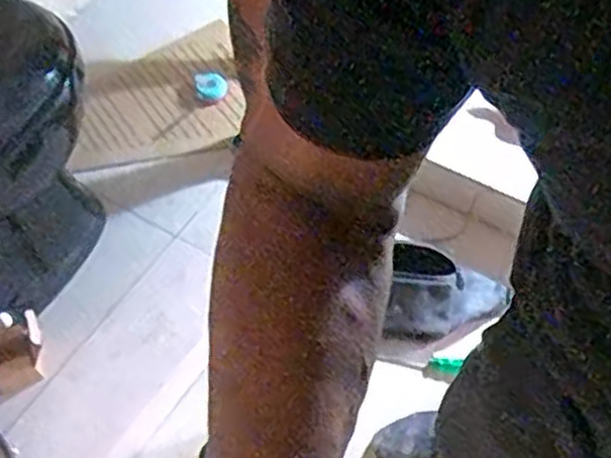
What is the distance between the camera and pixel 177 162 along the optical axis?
1622 mm

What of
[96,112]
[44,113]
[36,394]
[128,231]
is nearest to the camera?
[44,113]

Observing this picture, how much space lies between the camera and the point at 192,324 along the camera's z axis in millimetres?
1417

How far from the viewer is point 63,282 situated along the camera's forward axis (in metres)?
1.450

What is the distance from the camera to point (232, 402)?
1.278 feet

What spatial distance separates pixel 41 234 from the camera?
4.382 ft

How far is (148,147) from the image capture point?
1.715m

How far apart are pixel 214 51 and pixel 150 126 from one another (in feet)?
0.758

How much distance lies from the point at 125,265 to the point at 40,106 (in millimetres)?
356

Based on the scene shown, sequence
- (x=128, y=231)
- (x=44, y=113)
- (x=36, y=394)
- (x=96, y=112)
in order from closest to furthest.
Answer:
(x=44, y=113)
(x=36, y=394)
(x=128, y=231)
(x=96, y=112)

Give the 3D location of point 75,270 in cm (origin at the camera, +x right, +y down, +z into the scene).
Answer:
(-43.2, 7.9, 145.6)

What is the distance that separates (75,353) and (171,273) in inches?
8.90

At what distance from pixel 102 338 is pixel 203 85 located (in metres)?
0.614

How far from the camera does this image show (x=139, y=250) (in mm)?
1461

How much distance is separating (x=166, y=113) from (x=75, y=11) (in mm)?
358

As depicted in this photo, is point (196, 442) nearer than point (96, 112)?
Yes

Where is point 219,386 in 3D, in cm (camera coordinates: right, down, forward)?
(-4.4, 8.1, 39.4)

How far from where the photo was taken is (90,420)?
1311 millimetres

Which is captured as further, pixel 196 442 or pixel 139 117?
pixel 139 117

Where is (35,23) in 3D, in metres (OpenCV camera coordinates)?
(-0.417, -0.316, 1.215)

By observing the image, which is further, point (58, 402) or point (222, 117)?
point (222, 117)

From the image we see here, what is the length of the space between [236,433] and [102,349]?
104.1 cm

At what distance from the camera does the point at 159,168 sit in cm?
159.3
